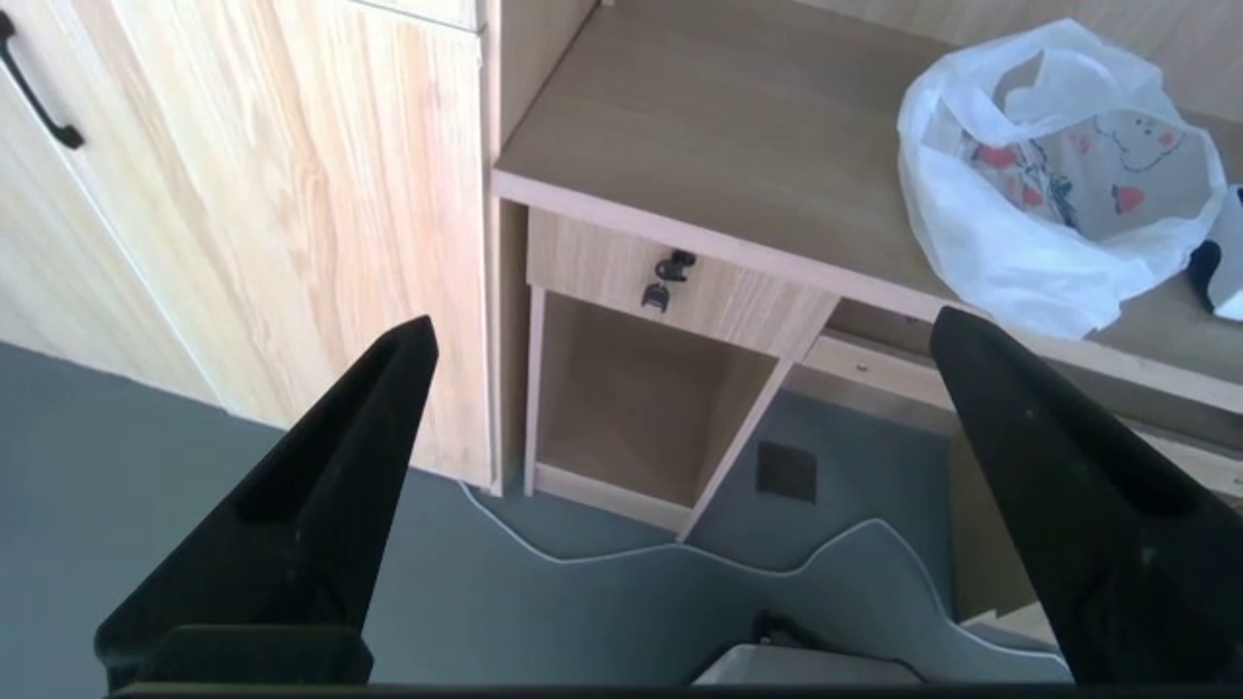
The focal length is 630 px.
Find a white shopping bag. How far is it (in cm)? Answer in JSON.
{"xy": [1063, 177], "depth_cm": 64.2}
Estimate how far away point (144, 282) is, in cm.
80.6
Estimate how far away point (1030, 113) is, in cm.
63.9
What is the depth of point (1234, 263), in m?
0.56
